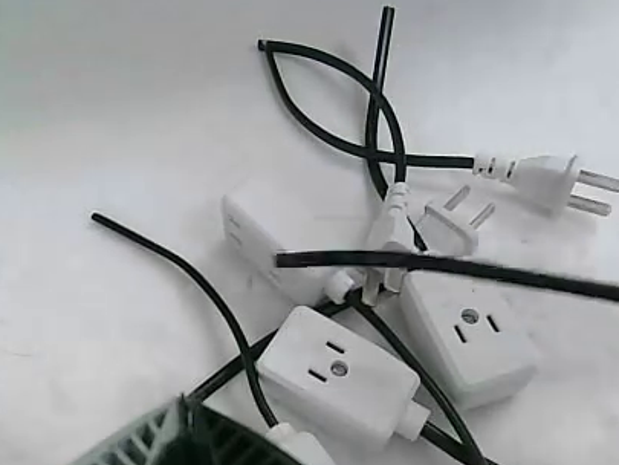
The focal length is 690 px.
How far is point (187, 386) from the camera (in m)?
0.227
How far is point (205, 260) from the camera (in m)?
0.246
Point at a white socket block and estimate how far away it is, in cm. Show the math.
Position in the image: (469, 338)
Endpoints: (426, 273), (508, 396)
Span in pixels = √((508 − 426)² + (396 − 273)²) = 148 px
Real span ≈ 4.4 cm
Distance = focal length × real span / span in pixels = 690 × 4.4 / 148 = 20.5 cm
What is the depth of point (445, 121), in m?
0.261
